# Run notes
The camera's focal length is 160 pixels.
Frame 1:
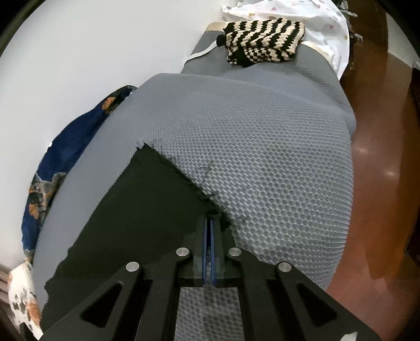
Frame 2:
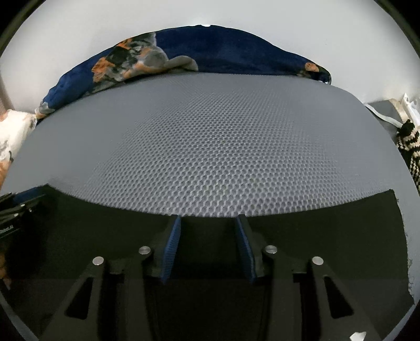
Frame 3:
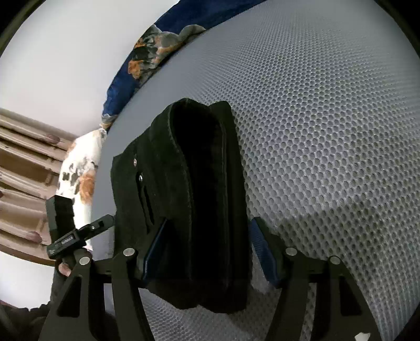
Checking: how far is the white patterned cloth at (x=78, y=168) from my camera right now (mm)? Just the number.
631
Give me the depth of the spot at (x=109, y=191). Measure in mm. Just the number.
415
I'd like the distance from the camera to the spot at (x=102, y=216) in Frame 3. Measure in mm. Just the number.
435
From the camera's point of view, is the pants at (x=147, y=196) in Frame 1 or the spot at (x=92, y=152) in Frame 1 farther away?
spot at (x=92, y=152) in Frame 1
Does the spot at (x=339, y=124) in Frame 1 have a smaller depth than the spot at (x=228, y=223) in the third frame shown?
Nope
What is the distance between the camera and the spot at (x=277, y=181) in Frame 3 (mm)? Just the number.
113
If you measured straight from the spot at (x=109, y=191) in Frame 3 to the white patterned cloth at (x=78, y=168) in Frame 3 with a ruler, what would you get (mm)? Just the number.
441
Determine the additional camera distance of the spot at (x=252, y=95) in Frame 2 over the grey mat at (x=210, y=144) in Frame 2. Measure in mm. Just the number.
61
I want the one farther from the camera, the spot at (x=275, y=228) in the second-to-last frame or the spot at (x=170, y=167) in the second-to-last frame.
spot at (x=170, y=167) in the second-to-last frame
